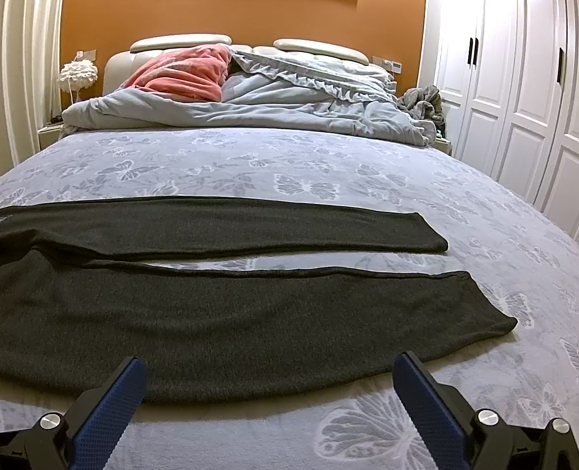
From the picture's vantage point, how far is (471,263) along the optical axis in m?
0.382

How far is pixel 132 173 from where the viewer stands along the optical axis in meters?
0.555

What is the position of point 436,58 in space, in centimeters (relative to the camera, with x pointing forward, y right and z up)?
(184.9, 113.7, 137.7)

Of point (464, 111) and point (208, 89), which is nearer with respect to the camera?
point (208, 89)

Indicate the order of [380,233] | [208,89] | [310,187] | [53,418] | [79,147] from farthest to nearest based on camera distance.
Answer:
1. [208,89]
2. [79,147]
3. [310,187]
4. [380,233]
5. [53,418]

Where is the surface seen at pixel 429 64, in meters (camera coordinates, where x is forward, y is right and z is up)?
(1.886, 1.077, 1.326)

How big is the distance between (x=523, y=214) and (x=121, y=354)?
3.007ft

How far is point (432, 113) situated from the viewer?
187.7 cm

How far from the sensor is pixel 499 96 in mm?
1353

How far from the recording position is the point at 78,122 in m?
1.008

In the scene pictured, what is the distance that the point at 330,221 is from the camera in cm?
42.4

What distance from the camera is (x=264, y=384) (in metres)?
0.193

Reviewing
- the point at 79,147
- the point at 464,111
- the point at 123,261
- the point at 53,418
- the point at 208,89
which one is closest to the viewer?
the point at 53,418

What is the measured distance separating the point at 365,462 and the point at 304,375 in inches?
3.11

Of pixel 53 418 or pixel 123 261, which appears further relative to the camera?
pixel 123 261

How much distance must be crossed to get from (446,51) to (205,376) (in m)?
2.462

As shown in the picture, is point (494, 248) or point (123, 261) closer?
point (123, 261)

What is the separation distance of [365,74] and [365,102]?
0.297m

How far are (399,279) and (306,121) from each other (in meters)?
0.938

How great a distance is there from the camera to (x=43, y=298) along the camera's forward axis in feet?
0.731

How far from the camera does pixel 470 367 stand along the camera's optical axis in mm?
221

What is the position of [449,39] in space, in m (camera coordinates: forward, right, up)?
(1.655, 1.187, 1.461)

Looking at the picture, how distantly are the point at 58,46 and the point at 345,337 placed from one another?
8.382 ft
